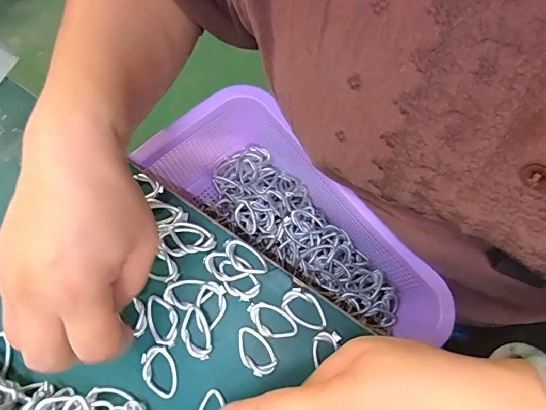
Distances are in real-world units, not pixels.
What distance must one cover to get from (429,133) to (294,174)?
0.619 feet

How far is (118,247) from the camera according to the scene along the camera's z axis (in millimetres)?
191

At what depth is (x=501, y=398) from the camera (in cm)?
17.8

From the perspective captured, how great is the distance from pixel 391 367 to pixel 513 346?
0.074 metres

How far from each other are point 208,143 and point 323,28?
7.70 inches

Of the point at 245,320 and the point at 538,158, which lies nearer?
the point at 538,158

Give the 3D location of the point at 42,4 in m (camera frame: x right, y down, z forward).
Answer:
(-0.733, -0.635, 1.235)

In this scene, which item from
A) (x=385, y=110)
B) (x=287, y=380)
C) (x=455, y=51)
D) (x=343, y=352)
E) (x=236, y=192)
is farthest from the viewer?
(x=236, y=192)

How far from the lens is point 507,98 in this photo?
16.5 centimetres

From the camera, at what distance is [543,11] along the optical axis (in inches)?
5.75

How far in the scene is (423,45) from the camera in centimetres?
16.6

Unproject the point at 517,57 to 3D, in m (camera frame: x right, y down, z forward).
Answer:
(0.099, -0.059, 0.157)

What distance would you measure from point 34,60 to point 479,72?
1271 millimetres

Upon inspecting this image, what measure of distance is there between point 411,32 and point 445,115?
40 millimetres

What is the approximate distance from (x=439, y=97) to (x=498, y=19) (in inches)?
1.39

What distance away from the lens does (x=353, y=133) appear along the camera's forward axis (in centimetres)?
20.4

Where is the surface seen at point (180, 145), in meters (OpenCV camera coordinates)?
(-0.079, -0.051, 0.333)

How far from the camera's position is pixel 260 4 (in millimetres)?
210

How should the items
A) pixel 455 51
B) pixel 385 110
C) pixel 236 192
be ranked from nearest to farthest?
pixel 455 51 < pixel 385 110 < pixel 236 192

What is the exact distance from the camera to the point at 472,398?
18.0 cm

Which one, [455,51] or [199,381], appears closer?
[455,51]

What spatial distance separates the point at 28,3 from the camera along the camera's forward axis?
48.26 inches

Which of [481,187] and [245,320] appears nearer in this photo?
[481,187]
